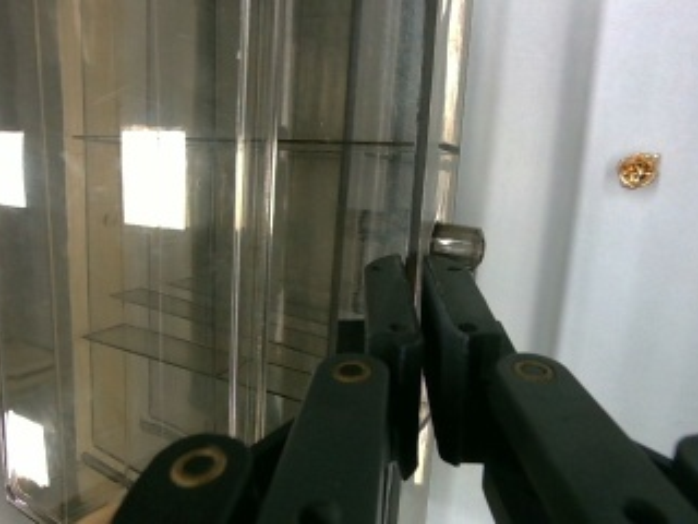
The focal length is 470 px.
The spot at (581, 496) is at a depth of 0.05 metres.
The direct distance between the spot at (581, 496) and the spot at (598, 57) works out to 0.17 metres.
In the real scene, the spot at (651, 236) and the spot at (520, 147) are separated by 0.06 metres, point to point.
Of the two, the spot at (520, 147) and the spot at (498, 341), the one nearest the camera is the spot at (498, 341).
